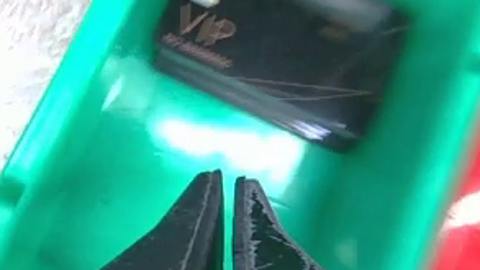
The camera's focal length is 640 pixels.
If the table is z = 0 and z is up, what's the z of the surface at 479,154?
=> ~76 millimetres
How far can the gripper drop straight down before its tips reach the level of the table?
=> ~106 millimetres
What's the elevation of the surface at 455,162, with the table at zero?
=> ~78 millimetres
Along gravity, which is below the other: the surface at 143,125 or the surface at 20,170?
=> the surface at 143,125
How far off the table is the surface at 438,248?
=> ~75 millimetres
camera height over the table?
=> ~255 millimetres
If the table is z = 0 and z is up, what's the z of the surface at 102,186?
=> ~0 millimetres
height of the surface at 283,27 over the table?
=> ~26 millimetres
